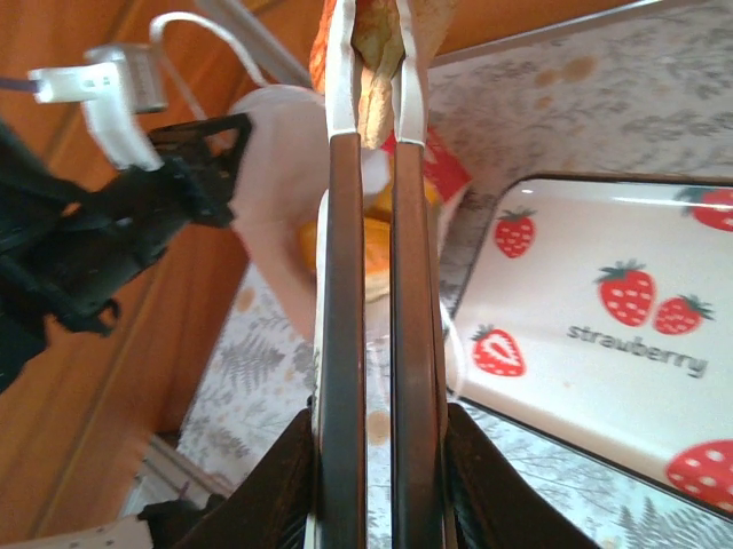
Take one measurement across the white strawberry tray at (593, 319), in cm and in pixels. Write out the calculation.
Actual size ~ 26.9 cm
Opposite edges: (594, 181), (594, 453)
Size in pixels = 453 - 181 = 272 px
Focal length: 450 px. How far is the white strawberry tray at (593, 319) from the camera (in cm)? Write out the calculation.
Depth = focal length * actual size / size in pixels = 450 * 26.9 / 272 = 44.5 cm
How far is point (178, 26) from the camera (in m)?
0.74
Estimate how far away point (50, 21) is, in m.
0.61
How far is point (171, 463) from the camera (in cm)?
72.5
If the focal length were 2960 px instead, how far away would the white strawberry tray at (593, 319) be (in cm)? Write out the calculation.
Depth = focal length * actual size / size in pixels = 2960 * 26.9 / 272 = 292.7 cm
